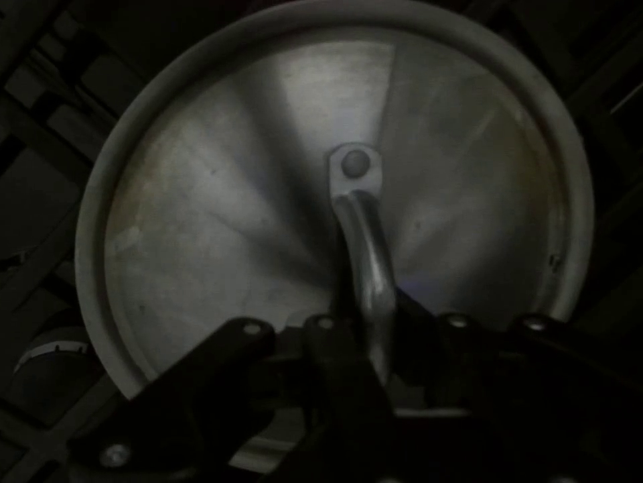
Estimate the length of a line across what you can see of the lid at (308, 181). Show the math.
Physical span ≈ 17.3 cm
Endpoints: (78, 223), (577, 133)
Apparent span = √((577 − 78)² + (223 − 133)²) = 507 px
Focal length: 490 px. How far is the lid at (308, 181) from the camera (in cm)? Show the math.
Distance from the camera = focal length × physical span ÷ apparent span = 490 × 17.3 ÷ 507 = 16.7 cm
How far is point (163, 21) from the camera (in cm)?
18.2
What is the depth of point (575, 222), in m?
0.18
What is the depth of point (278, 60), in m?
0.16
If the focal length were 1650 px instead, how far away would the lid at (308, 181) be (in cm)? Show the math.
Distance from the camera = focal length × physical span ÷ apparent span = 1650 × 17.3 ÷ 507 = 56.3 cm
